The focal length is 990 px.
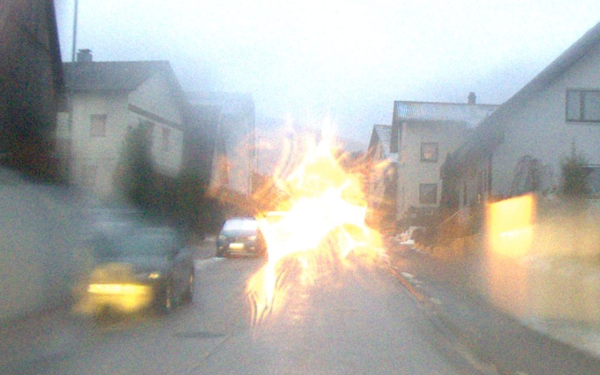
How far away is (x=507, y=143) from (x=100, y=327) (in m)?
24.6

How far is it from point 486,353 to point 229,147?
6752 cm

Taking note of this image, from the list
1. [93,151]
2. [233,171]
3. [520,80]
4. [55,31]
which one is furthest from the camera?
[233,171]

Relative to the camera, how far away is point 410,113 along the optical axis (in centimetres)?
7012

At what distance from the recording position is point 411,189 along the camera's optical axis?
68.4 metres

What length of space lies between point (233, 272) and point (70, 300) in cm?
2342

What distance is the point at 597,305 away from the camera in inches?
616

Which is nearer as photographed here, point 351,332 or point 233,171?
point 351,332

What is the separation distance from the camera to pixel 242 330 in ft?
45.6

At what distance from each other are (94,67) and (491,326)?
43.4 metres

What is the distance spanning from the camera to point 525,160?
37233mm

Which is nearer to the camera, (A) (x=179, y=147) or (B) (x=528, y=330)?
(B) (x=528, y=330)

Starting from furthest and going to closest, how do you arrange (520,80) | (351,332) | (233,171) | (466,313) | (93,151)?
(233,171), (93,151), (520,80), (466,313), (351,332)

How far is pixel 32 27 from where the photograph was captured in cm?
2423

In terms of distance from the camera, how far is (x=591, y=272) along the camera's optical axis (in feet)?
66.1

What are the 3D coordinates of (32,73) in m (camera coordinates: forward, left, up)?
(24.46, 6.42, 2.61)

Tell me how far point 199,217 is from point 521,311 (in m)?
38.3

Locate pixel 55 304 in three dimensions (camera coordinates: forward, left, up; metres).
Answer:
(17.33, 4.19, -1.93)

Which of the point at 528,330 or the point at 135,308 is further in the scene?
the point at 135,308

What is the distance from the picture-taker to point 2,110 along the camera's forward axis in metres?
22.1

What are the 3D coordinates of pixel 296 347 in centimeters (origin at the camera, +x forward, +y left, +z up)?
(1202, 4, -186)

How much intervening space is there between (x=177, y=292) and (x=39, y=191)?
483 inches

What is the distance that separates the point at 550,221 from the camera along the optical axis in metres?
20.6
